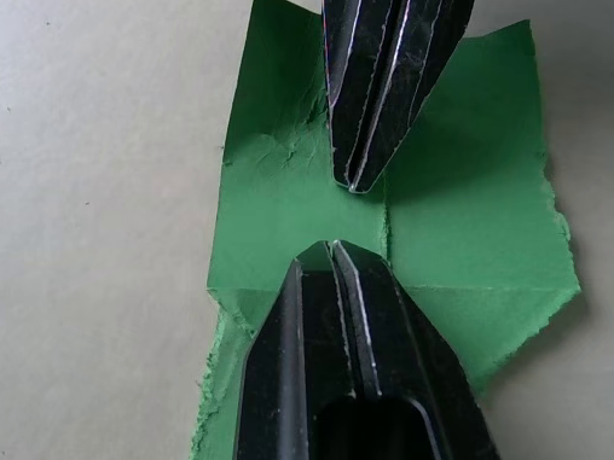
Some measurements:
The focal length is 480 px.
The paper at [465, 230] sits 10.3 centimetres from the camera.
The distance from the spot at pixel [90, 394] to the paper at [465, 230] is 8.5 centimetres.
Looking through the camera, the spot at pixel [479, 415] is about 6.0 centimetres away.
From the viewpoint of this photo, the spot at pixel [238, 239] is 10.7 centimetres away.
